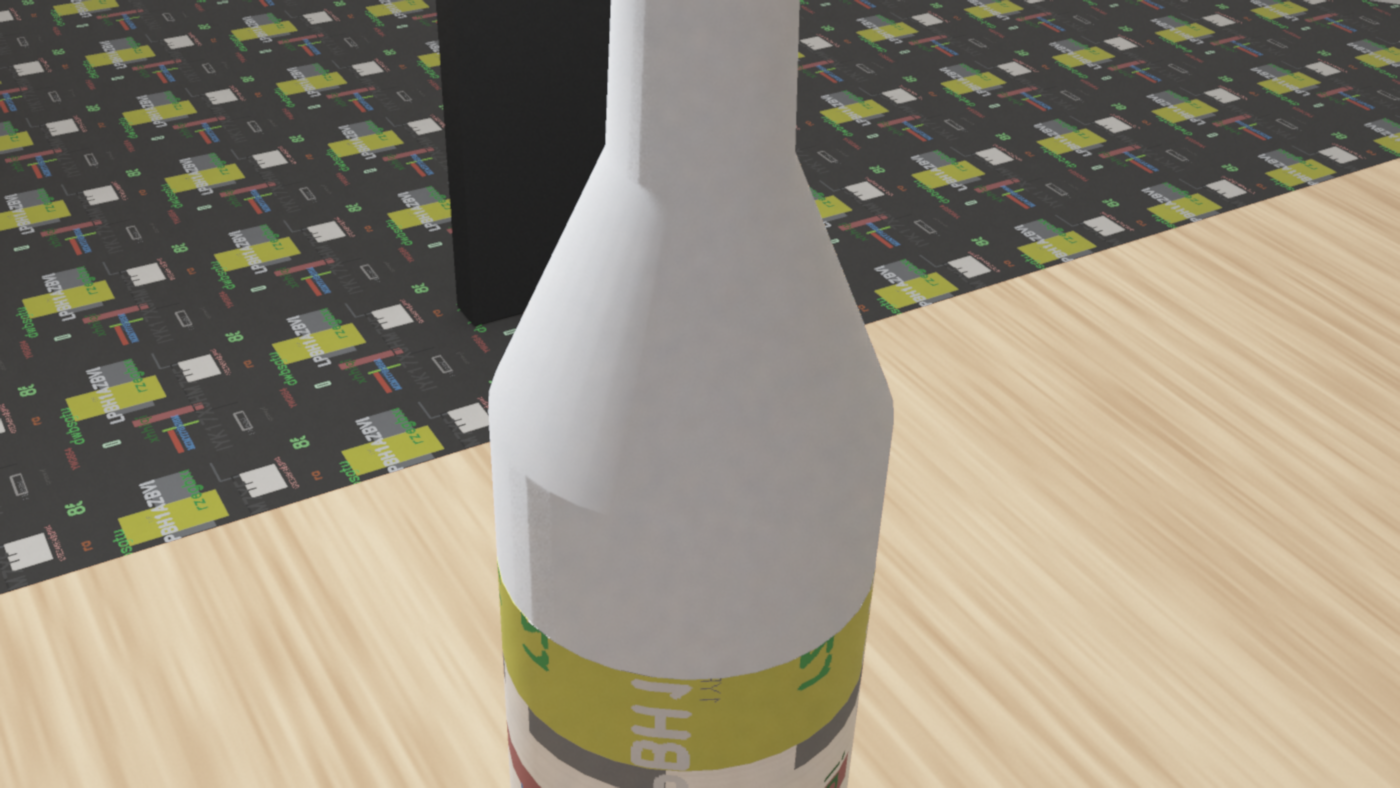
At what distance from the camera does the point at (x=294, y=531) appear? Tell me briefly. From the lens, the point at (x=294, y=531) is about 53.9cm away.
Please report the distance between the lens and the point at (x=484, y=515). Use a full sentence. The point at (x=484, y=515) has a depth from the camera of 54.9cm.
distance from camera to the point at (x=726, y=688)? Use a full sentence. Seen from the camera, the point at (x=726, y=688) lies at a depth of 28.4cm.
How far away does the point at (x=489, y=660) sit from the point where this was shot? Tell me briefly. The point at (x=489, y=660) lies at roughly 49.1cm from the camera.
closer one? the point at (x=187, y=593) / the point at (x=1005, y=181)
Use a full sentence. From the camera's viewpoint, the closer of the point at (x=187, y=593) and the point at (x=1005, y=181) is the point at (x=187, y=593).
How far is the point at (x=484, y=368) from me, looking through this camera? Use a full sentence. From where the picture was taken, the point at (x=484, y=368) is about 177.1cm away.
